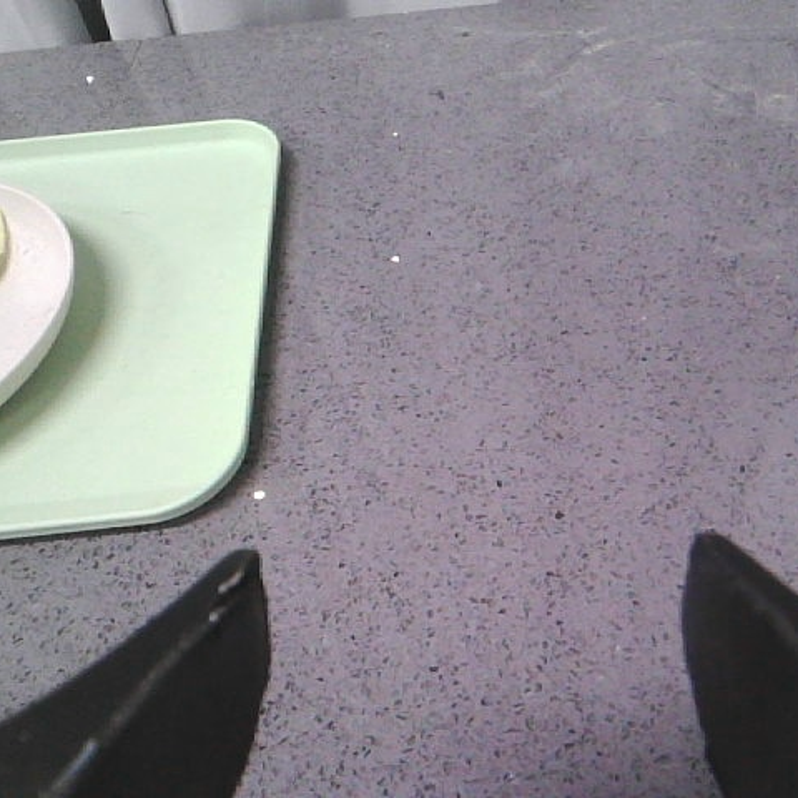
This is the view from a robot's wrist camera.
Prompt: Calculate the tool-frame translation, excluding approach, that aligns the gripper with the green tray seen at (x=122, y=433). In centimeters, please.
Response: 15.1 centimeters left and 7.1 centimeters down.

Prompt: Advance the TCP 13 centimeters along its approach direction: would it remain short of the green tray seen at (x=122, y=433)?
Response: Yes.

